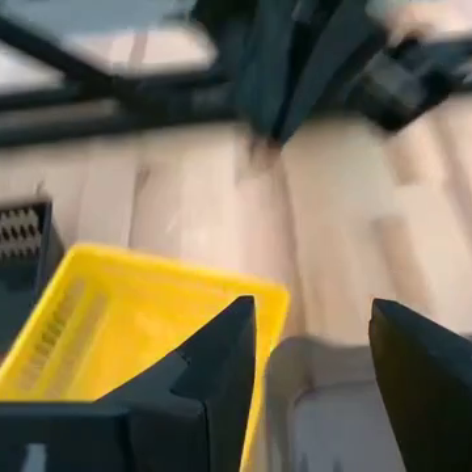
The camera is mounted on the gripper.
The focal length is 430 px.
Q: 3 inches forward along the gripper axis — would that still leave it short of the yellow basket seen at (x=127, y=300)?
(a) Yes
(b) No
A: (a) Yes
Q: How far is the yellow basket seen at (x=127, y=300) displaced sideways from the gripper fingers?
(a) right by 4.7 inches
(b) left by 4.7 inches
A: (b) left by 4.7 inches
